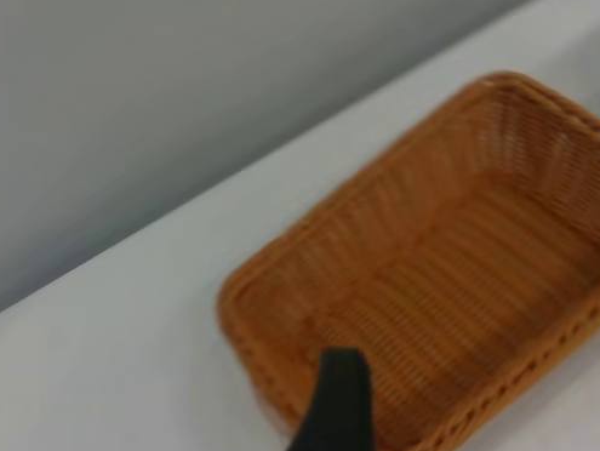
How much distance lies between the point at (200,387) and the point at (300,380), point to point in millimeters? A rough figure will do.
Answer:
About 109 mm apart.
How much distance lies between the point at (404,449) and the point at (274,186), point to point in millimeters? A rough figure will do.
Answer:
About 273 mm apart.
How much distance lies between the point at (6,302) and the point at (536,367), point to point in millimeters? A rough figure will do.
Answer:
About 542 mm apart.
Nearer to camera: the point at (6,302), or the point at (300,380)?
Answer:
I'd say the point at (300,380).
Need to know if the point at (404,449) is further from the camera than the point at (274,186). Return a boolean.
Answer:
False
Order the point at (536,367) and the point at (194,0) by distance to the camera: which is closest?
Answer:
The nearer one is the point at (536,367).
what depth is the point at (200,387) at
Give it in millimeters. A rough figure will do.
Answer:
644 mm.
